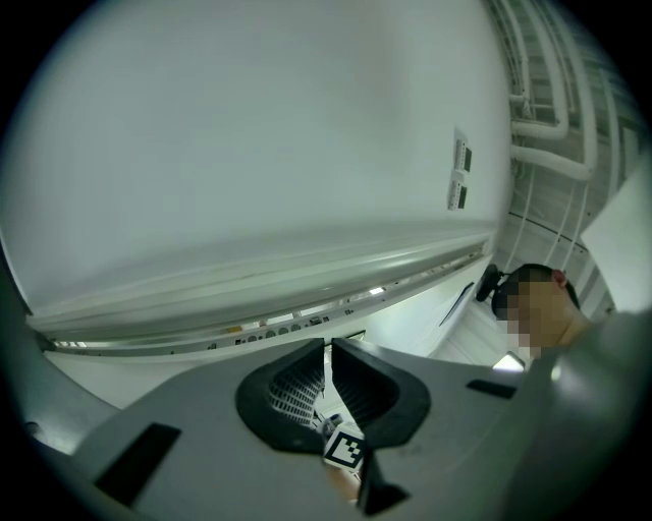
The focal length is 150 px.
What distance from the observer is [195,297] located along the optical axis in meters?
0.191

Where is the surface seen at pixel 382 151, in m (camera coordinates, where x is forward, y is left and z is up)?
(0.210, -0.085, 0.178)

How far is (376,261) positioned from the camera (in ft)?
0.928

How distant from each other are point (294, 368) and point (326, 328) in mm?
206

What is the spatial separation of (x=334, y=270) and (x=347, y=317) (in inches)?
3.91

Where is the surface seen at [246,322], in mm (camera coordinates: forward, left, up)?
(234, 143, -105)

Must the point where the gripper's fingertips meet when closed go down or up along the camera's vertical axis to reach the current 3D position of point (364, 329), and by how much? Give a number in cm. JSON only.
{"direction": "down", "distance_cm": 9.8}

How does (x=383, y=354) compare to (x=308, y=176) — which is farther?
(x=308, y=176)

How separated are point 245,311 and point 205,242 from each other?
0.127m

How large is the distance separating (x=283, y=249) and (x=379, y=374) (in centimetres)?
19.9

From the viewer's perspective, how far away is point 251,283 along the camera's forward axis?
214mm

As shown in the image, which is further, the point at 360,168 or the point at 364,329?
the point at 364,329

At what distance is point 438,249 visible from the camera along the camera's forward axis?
13.93 inches

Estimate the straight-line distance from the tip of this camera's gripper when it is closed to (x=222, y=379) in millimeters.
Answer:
82

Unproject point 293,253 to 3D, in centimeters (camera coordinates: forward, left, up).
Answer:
(23.0, 5.5, 1.1)

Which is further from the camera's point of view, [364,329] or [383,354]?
[364,329]

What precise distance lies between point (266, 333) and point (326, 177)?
26.2 cm

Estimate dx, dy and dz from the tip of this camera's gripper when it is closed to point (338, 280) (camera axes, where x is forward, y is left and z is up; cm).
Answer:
(16.1, -0.8, 1.9)

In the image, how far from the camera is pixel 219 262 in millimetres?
192

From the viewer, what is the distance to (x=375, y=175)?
226 millimetres

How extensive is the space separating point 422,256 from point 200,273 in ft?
1.427

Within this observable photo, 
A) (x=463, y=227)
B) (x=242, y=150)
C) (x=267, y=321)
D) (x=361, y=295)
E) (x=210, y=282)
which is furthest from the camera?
(x=463, y=227)

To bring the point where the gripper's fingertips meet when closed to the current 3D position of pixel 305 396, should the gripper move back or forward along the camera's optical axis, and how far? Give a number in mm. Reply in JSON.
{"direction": "back", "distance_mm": 28}

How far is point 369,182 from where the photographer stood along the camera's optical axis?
0.228m

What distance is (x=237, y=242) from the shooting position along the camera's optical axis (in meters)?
0.195

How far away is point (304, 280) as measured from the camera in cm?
24.5

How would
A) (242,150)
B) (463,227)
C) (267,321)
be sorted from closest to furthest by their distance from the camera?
(242,150)
(267,321)
(463,227)
